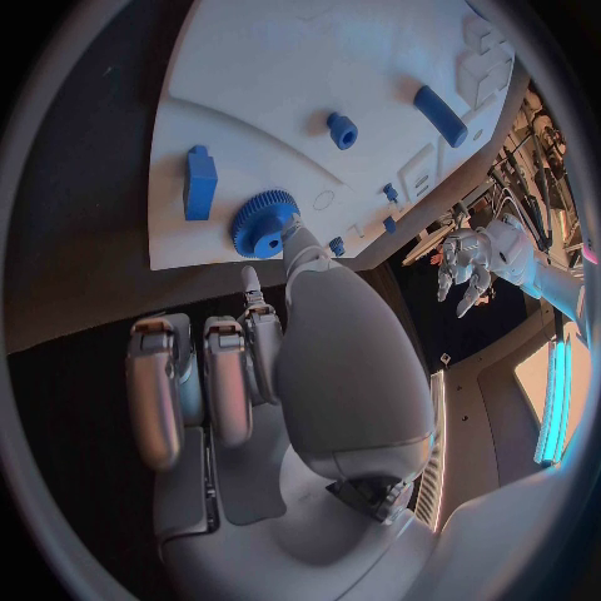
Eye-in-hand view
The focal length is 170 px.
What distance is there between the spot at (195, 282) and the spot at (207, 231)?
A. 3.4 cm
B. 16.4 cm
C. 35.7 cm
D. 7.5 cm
D. 7.5 cm

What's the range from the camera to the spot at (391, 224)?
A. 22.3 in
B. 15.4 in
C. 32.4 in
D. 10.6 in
D. 10.6 in

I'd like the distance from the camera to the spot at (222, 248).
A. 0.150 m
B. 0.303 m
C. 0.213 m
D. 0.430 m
A. 0.150 m

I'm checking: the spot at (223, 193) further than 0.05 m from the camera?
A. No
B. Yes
B. Yes

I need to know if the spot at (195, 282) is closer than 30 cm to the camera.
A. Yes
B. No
A. Yes

